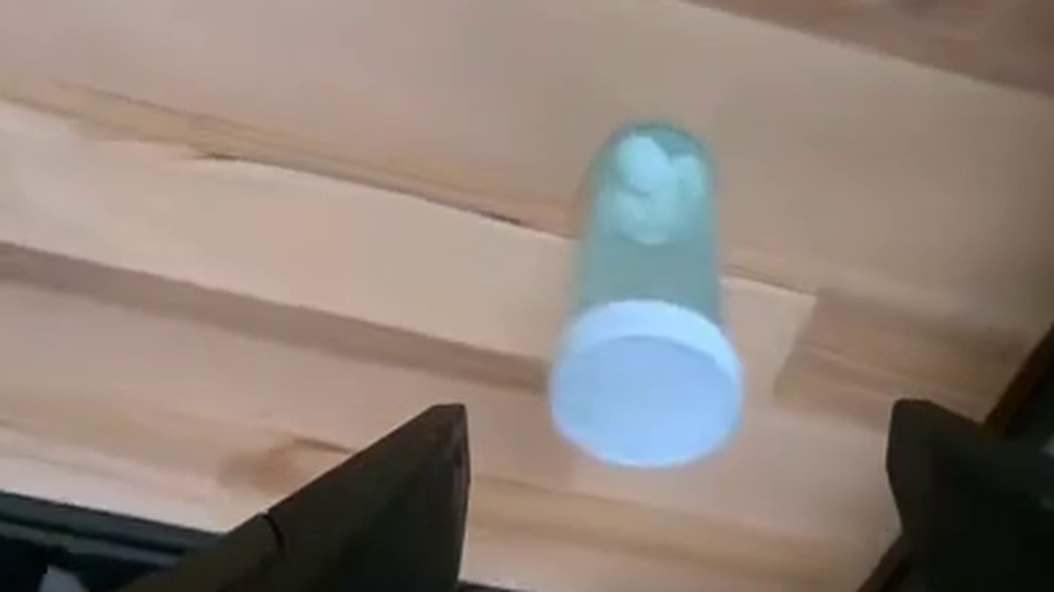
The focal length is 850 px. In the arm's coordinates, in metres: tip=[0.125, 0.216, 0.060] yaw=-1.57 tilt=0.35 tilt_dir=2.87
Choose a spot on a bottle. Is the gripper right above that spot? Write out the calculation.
Bottle: at (642, 385)
Going straight down, the gripper lands at: (694, 393)
Offset right in the picture: about -0.007 m
Offset up in the picture: about 0.001 m
Picture right, in the arm's axes = (cos(yaw), sin(yaw)) = (cos(-1.57), sin(-1.57)) = (0.001, -1.000)
Picture up, in the arm's axes = (-sin(yaw), cos(yaw)) = (1.000, 0.001)
Move = offset right * picture right + offset up * picture up = -0.007 * (0.001, -1.000) + 0.001 * (1.000, 0.001) = (0.001, 0.007) m
Goal = tip + move = (0.125, 0.216) + (0.001, 0.007) = (0.126, 0.223) m
Length of the move = sqrt(0.001^2 + 0.007^2) = 0.007 m
Lined up (within 0.02 m)? 0.007 < 0.02, so yes
